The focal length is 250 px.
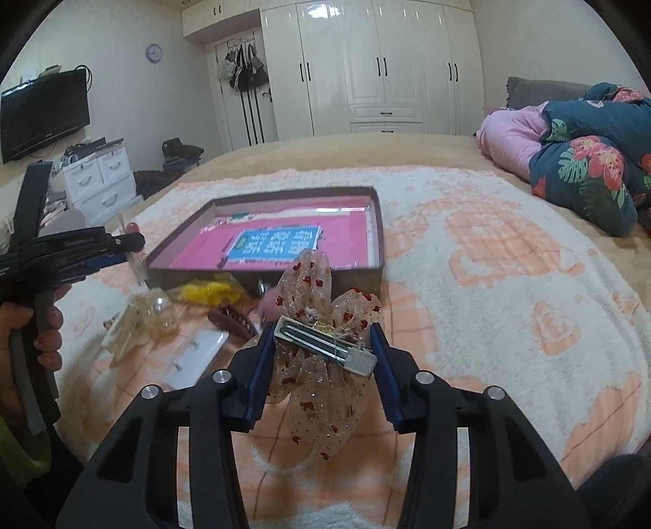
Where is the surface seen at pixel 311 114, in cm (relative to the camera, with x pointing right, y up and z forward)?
(-12.4, 164.6, 232.9)

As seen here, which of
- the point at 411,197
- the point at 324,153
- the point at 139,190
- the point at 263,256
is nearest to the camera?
the point at 263,256

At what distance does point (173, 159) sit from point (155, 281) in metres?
2.356

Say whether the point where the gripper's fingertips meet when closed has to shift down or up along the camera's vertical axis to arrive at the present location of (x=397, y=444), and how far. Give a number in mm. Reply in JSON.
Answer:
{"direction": "down", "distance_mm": 70}

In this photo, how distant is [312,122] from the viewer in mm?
2379

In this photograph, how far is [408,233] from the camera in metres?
0.322

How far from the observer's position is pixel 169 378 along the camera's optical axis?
16.2cm

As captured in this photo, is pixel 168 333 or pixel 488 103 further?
pixel 488 103

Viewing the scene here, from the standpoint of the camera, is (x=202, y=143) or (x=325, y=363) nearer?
(x=325, y=363)

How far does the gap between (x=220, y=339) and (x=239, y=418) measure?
0.141 m

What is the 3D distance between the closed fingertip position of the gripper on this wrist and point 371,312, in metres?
0.028

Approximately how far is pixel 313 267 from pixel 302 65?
283.3 cm

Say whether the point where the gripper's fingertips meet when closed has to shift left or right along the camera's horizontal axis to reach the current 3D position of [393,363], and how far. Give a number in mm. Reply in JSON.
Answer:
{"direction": "right", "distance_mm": 25}

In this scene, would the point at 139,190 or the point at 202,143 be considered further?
the point at 202,143

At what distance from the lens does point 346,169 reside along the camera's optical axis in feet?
2.086

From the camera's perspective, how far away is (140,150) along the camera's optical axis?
1.636 m

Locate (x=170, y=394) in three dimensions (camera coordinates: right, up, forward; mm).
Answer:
(-51, -42, 64)

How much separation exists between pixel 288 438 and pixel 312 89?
2846 millimetres

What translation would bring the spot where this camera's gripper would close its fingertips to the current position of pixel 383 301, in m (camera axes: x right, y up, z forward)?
(0.056, 0.005, 0.100)

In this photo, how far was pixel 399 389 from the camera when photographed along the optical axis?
0.071 meters

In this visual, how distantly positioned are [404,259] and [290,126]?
268.0 cm

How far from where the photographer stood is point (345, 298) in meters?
0.133

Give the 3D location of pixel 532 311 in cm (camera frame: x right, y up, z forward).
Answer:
(20.6, -4.3, 17.8)

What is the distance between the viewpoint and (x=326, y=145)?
1147 millimetres

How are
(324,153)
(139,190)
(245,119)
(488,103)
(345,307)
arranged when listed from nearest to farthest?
(345,307), (324,153), (139,190), (488,103), (245,119)

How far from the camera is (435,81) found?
75.38 inches

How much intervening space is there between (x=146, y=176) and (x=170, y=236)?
162.8 centimetres
